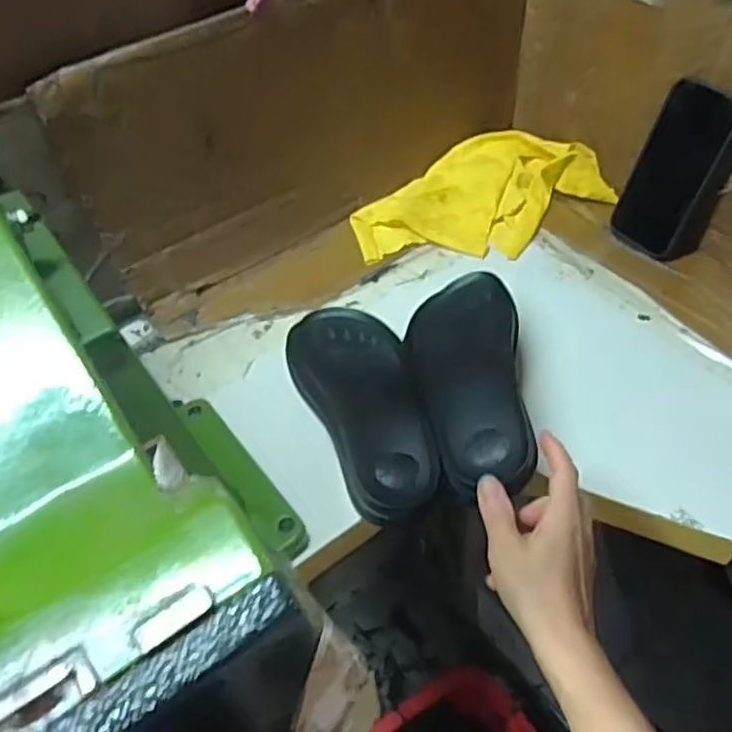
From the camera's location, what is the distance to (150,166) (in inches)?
26.24

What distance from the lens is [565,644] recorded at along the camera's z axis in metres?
0.388

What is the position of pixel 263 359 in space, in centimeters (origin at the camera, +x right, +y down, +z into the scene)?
(-10.0, -0.6, 67.0)

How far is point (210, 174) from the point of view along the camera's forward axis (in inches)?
27.86

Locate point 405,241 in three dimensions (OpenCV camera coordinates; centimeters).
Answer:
(4.5, -14.0, 77.0)

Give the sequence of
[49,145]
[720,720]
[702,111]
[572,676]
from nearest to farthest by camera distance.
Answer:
[572,676] → [49,145] → [702,111] → [720,720]

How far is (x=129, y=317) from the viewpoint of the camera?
715 mm

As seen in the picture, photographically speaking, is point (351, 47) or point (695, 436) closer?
point (695, 436)

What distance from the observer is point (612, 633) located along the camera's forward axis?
1.265 meters

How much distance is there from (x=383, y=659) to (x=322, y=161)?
908 millimetres

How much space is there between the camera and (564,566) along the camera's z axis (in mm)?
409

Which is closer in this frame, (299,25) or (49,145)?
(49,145)

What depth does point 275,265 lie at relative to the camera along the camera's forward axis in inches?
29.87

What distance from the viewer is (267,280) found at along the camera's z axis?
74.5 cm

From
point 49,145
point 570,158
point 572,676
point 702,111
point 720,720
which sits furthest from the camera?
point 720,720

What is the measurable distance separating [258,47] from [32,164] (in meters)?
0.229

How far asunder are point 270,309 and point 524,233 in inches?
11.92

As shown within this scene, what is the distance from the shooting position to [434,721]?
0.952 meters

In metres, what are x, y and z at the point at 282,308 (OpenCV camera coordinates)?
(-0.087, -0.059, 0.715)

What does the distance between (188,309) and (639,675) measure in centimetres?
105.8

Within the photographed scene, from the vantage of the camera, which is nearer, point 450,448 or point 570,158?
point 450,448

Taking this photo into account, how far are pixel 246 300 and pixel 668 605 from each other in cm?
97.3

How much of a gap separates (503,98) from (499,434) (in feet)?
1.762
